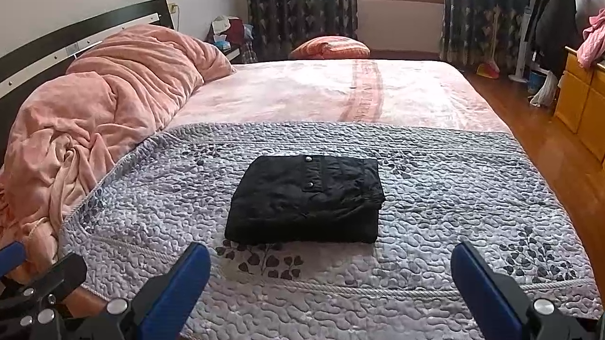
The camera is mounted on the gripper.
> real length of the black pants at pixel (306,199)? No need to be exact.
0.34 meters.
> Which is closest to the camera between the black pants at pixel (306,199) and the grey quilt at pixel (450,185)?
The black pants.
